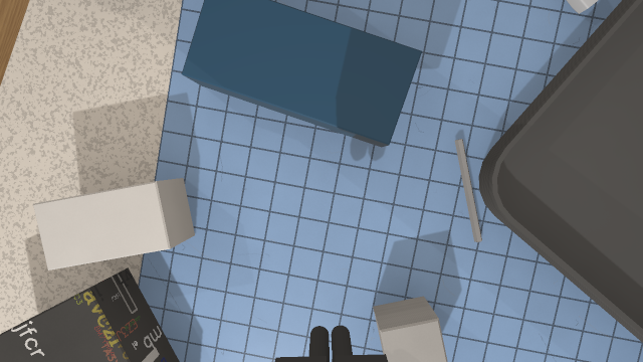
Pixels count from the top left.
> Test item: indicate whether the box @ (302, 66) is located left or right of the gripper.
left
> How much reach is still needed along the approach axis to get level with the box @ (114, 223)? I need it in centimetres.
2.7
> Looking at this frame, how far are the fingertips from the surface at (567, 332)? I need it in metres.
0.165
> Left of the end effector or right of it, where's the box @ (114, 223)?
left
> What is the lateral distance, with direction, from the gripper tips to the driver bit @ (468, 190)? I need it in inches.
right 3.4
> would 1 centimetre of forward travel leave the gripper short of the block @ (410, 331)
Yep.
